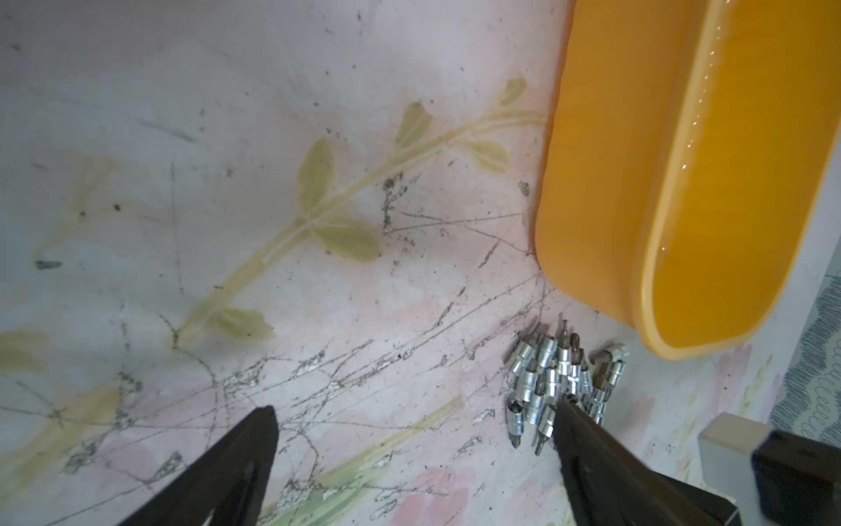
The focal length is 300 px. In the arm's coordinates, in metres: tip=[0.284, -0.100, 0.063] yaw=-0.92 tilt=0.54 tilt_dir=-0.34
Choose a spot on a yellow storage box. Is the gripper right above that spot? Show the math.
Yellow storage box: pixel (661, 147)
Going straight down, the gripper lands at: (369, 354)
Error right in the image ≈ 0.083 m
Error up in the image ≈ 0.081 m
Image right, in the arm's axes = (cos(yaw), sin(yaw)) = (cos(-0.92), sin(-0.92)) = (0.606, -0.796)
Image up, in the arm's axes = (-sin(yaw), cos(yaw)) = (0.796, 0.606)
Move = error right · image right + error up · image up = 0.083 · (0.606, -0.796) + 0.081 · (0.796, 0.606) = (0.115, -0.017) m
New position = tip + move = (0.284, -0.100) + (0.115, -0.017) = (0.399, -0.117) m
Distance to move = √(0.115² + (-0.017)²) = 0.116 m
Lined up (within 0.02 m)? 0.116 ≥ 0.02, so no
